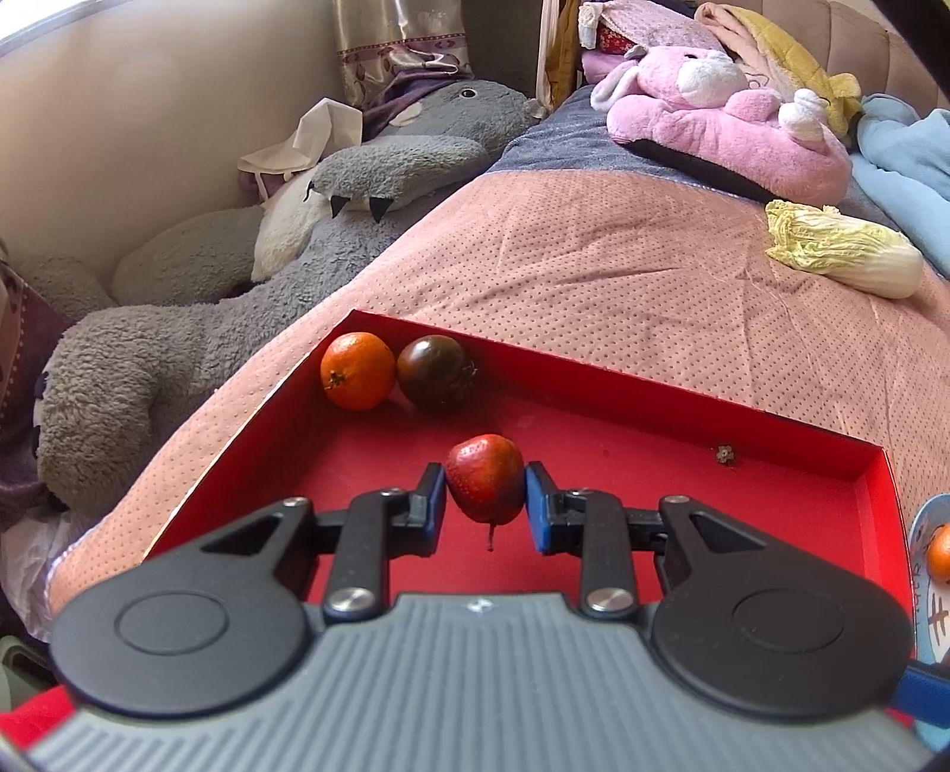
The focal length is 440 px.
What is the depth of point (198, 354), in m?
0.569
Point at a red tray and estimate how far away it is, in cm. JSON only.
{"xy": [652, 393], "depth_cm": 21.3}
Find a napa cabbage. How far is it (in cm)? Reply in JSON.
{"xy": [844, 254], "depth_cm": 32.8}
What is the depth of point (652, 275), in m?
0.329
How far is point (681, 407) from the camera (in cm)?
21.1
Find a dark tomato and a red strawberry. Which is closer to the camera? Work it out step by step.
Dark tomato: pixel (433, 369), depth ≈ 21.5 cm
Red strawberry: pixel (485, 484), depth ≈ 13.6 cm
Depths: 13.6 < 21.5
Closer: red strawberry
